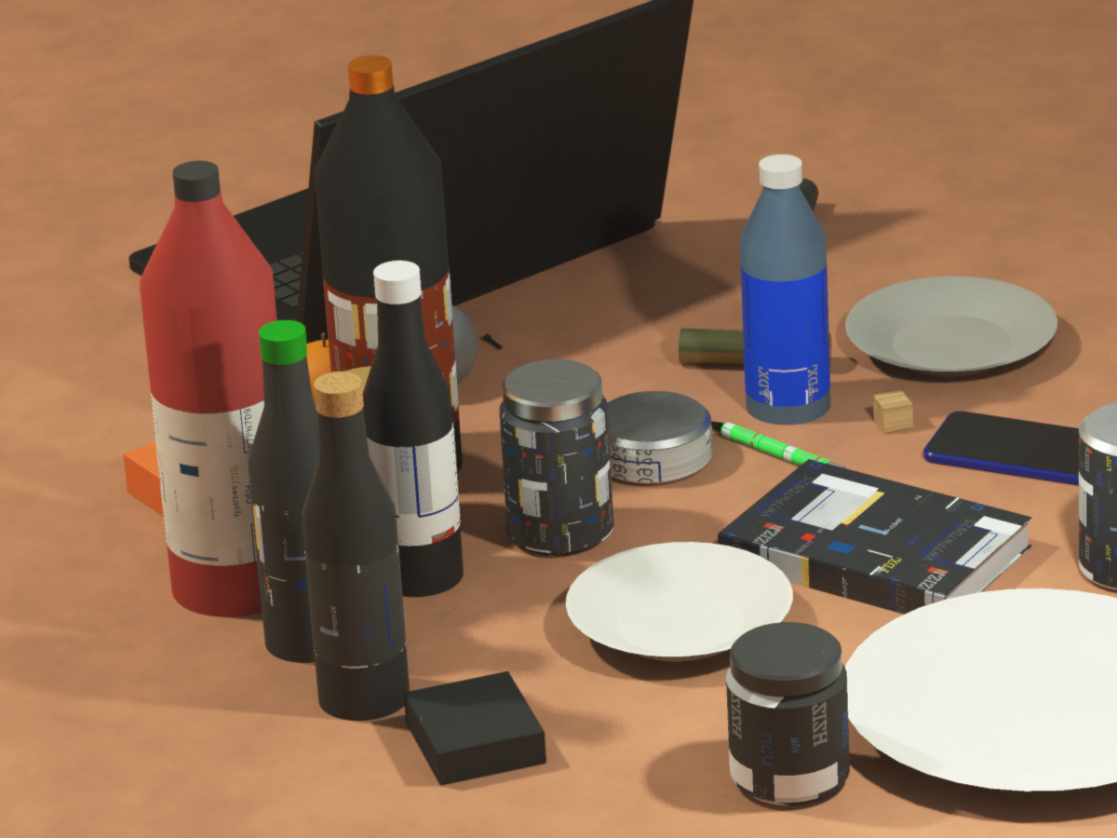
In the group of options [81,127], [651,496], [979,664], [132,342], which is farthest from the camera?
[81,127]

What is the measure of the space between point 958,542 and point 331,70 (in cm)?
101.3

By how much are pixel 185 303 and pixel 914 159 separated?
884 millimetres

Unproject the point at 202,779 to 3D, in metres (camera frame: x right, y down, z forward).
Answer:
(-0.226, 0.229, 2.909)

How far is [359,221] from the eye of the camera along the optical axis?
10.271 ft

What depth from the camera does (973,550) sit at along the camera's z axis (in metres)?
3.070

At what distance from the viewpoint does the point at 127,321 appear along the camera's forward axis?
3494 mm

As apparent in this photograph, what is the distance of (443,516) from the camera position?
3079 millimetres

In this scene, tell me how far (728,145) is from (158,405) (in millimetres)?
822

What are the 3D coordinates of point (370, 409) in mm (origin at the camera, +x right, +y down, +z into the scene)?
(-125, -6, 3046)

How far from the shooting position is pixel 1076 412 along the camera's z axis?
10.778ft

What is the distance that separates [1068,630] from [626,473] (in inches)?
14.74

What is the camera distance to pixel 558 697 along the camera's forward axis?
2.975 m

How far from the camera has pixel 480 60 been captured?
3902 millimetres

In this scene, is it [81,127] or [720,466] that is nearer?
[720,466]

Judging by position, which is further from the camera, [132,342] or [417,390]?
[132,342]

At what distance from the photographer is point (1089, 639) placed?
9.799 ft

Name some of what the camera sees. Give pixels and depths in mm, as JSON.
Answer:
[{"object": "jar", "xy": [787, 713], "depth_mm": 2809}, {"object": "bottle", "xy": [785, 301], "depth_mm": 3244}]
